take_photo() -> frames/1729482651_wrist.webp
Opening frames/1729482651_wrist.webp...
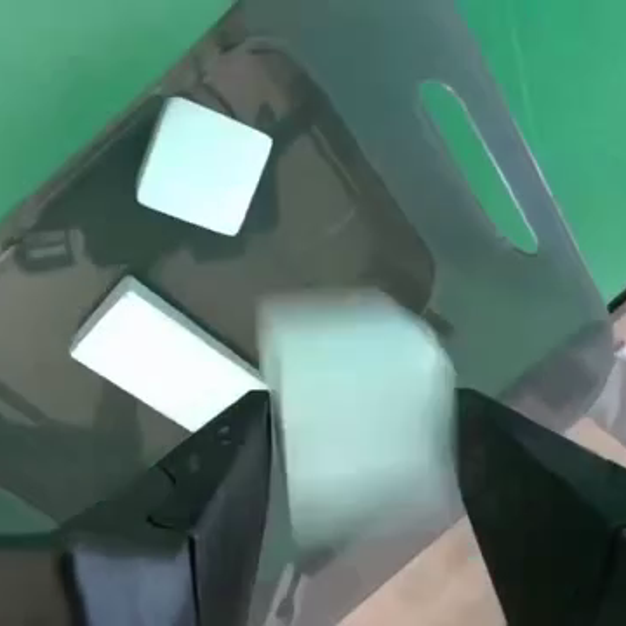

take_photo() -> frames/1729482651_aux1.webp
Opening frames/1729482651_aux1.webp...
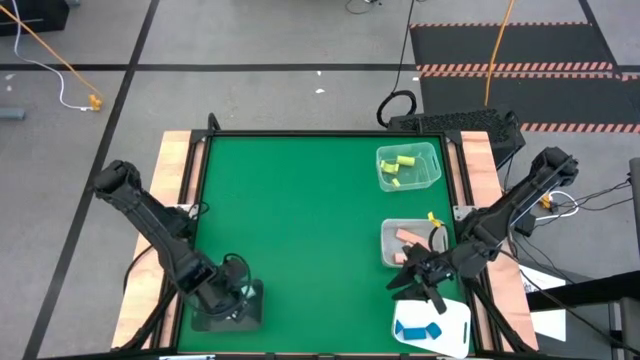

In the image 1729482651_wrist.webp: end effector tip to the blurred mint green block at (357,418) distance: 0.017 m
